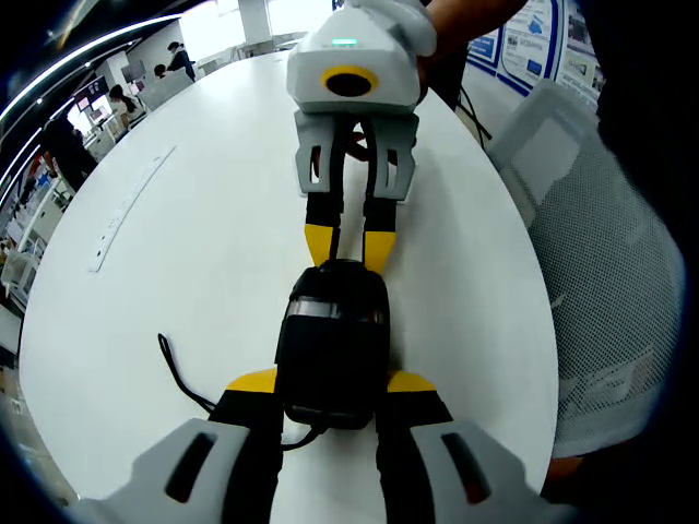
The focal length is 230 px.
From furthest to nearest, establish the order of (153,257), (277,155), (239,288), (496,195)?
1. (277,155)
2. (496,195)
3. (153,257)
4. (239,288)

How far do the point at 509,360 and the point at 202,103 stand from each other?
90.5cm

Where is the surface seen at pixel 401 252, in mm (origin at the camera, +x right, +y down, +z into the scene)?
(52, -12, 196)

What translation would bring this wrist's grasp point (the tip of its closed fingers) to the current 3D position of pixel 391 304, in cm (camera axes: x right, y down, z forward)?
(3.5, -2.9, 5.8)

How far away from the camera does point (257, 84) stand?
0.517 metres

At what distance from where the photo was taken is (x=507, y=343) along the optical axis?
15.0cm

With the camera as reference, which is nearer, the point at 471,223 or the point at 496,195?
the point at 471,223

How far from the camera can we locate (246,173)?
261mm

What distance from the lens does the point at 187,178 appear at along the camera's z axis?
0.270 meters

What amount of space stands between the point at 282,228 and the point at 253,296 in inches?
2.78

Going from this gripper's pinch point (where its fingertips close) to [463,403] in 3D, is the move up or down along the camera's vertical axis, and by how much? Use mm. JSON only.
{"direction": "down", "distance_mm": 43}

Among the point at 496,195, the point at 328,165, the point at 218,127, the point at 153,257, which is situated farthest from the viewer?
the point at 218,127

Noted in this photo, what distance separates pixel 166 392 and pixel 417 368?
209 mm

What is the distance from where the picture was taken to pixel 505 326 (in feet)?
0.515

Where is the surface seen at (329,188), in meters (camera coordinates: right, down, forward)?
(-0.008, -0.053, 0.151)

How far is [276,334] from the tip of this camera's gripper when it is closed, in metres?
0.071

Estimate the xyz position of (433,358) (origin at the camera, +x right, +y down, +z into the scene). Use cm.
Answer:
(6.7, 6.8, 15.1)

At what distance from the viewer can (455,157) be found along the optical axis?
27.2cm

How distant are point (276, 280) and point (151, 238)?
0.194m

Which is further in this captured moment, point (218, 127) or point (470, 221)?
point (218, 127)

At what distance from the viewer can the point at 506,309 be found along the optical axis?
6.49 inches

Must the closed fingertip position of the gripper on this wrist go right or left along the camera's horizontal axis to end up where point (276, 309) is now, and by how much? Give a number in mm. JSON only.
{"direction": "left", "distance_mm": 54}

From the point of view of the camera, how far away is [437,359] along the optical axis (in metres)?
0.150

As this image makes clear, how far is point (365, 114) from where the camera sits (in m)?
0.134

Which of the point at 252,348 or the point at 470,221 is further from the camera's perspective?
the point at 470,221

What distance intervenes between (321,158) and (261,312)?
0.406ft

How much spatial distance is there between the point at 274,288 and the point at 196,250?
0.103m
